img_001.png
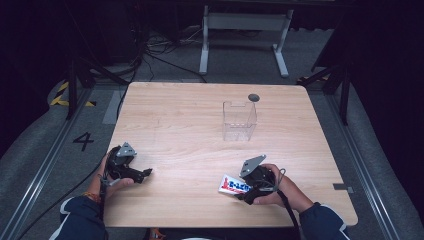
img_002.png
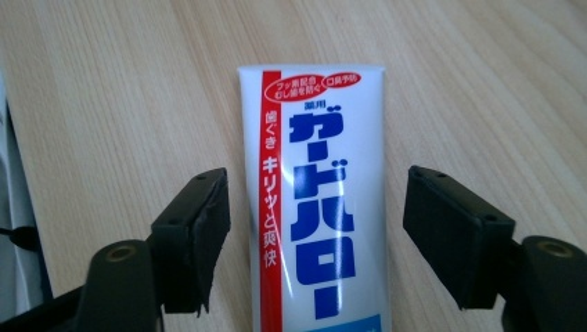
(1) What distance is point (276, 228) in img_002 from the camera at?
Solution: 0.097 m
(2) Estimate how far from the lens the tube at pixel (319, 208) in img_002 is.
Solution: 0.098 m
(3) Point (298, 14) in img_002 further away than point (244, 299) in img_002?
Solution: yes
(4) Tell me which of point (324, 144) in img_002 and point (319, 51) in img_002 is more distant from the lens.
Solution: point (319, 51) in img_002
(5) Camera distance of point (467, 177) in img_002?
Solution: 0.125 m
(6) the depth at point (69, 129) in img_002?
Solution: 0.132 m
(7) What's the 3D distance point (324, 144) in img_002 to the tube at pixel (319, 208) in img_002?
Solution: 0.023 m
